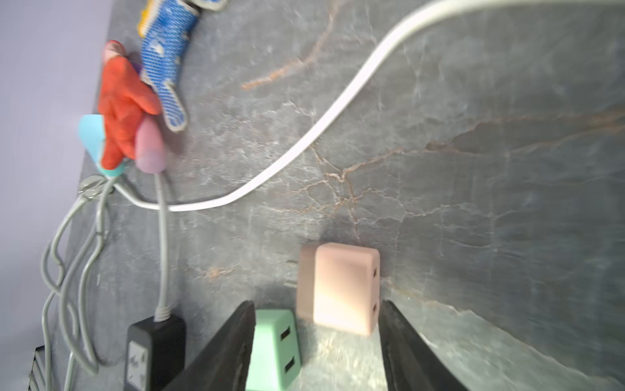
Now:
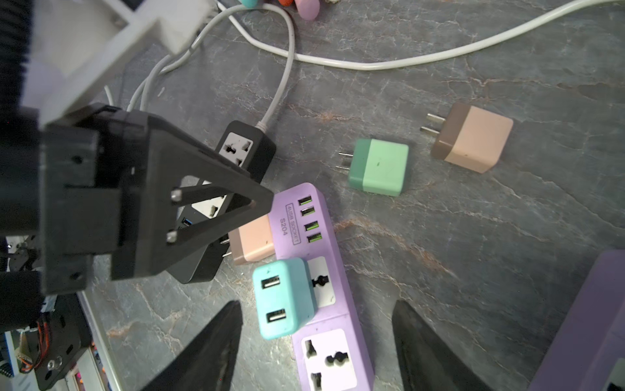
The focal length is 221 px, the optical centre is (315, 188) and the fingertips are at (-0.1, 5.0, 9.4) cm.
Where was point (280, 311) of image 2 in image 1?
out of view
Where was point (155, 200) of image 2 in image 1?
out of view
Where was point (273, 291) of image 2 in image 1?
out of view
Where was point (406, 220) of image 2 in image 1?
out of view
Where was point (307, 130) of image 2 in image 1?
[203, 295]
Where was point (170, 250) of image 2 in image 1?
out of view
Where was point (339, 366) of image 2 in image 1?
out of view
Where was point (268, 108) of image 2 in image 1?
[162, 285]
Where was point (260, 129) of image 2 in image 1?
[156, 320]
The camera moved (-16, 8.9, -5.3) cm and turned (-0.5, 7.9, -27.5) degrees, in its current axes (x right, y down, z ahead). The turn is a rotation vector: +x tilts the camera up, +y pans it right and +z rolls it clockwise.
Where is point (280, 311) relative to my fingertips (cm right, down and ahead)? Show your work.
Match in image 1: out of view, so can't triangulate
Estimated depth ≈ 13.5 cm
Right of the camera ≈ -2.1 cm
Down from the camera ≈ 7.1 cm
Offset = (right, down, depth) - fingertips = (-2.1, 7.1, 13.5) - (-0.1, 5.0, 9.4) = (-2.0, 2.1, 4.1) cm
Between the fingers? no
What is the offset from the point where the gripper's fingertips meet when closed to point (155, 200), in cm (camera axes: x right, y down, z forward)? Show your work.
Match in image 1: out of view, so can't triangulate
Estimated depth ≈ 10.5 cm
Right of the camera = (x - centre x) * depth / focal length = (155 - 315) * 10.5 / 221 = -7.6 cm
Down from the camera = (y - centre y) * depth / focal length = (200 - 188) * 10.5 / 221 = 0.6 cm
Offset = (right, down, depth) - fingertips = (-7.6, 0.6, 10.5) - (-0.1, 5.0, 9.4) = (-7.5, -4.4, 1.1) cm
Between the fingers? no
